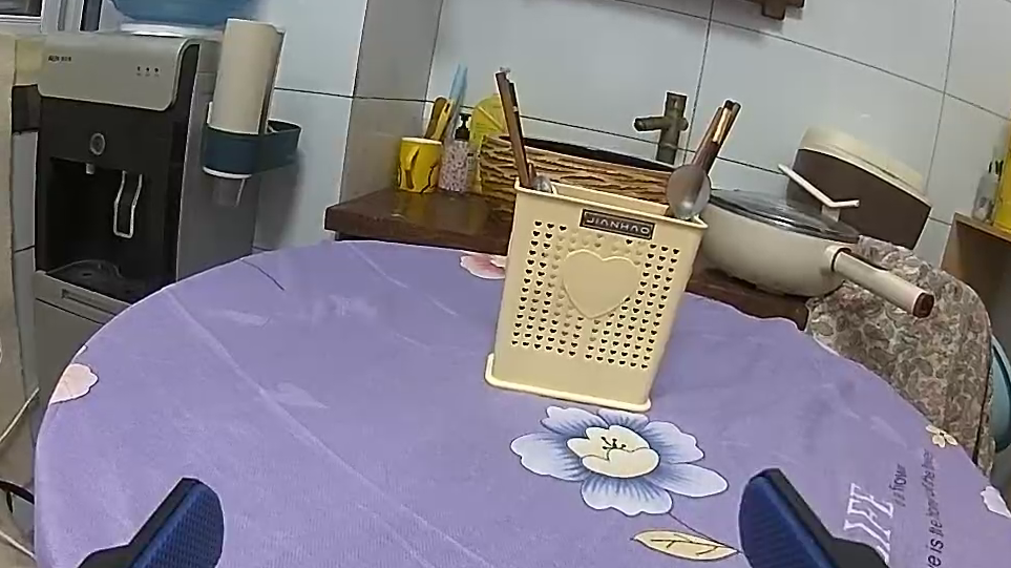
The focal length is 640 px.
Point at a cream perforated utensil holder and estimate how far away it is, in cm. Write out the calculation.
Location: (598, 266)
Edge pixels: (505, 279), (675, 313)
Span in the image = sqrt((675 - 505)**2 + (313 - 279)**2) = 173 px
Real span ~ 13.1 cm
Depth = focal length * real span / span in the image = 640 * 13.1 / 173 = 48.5 cm
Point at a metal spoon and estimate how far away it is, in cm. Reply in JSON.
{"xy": [692, 181], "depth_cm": 50.0}
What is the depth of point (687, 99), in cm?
124.1
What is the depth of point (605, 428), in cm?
45.2
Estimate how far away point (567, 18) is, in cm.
132.1
